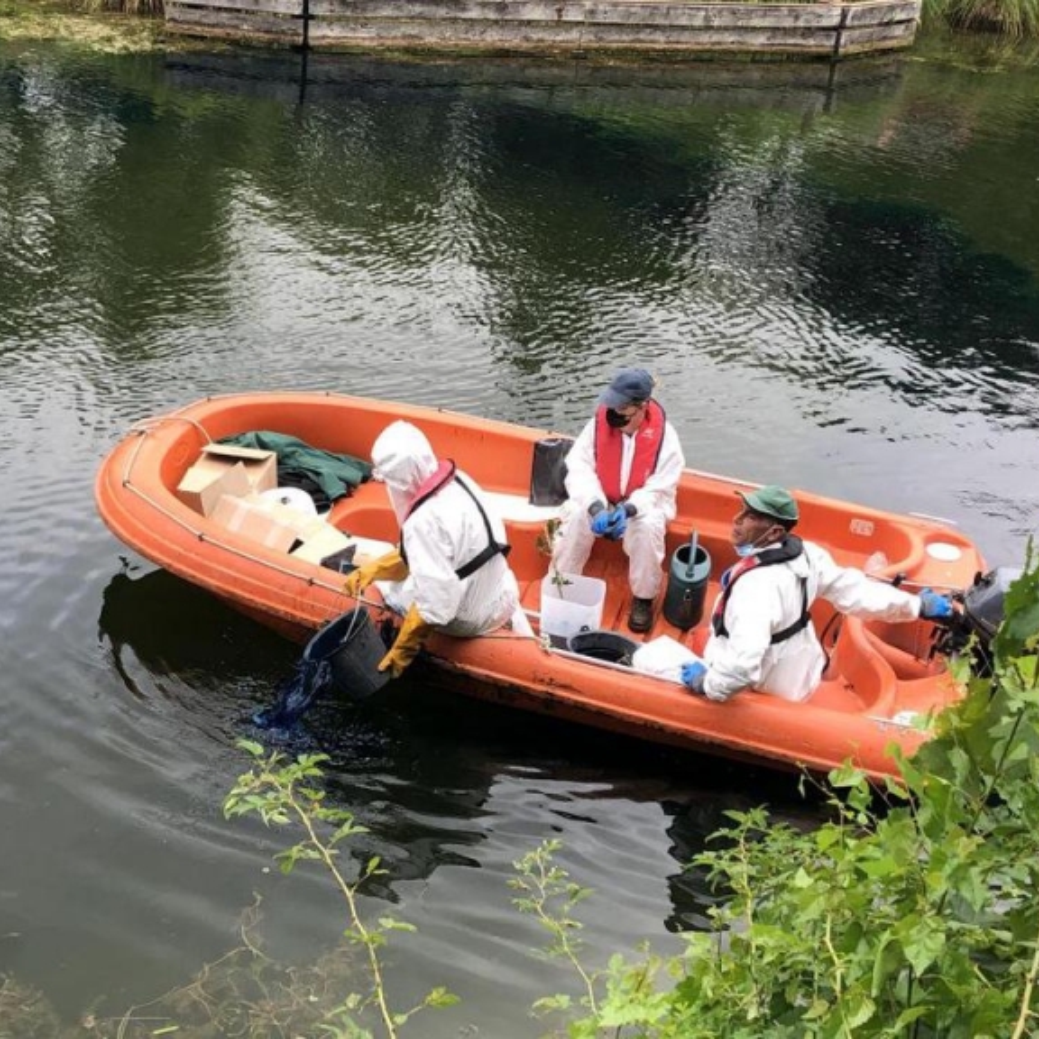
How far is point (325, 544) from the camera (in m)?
7.41
